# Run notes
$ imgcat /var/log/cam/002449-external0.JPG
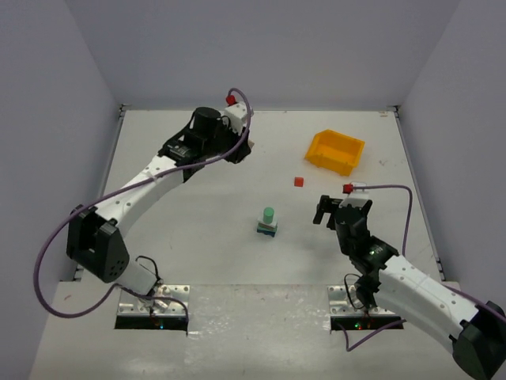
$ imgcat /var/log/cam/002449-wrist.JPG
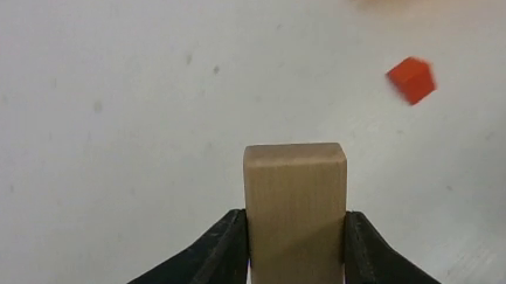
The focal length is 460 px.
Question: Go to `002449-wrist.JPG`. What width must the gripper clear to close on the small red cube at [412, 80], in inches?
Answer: 1.4 inches

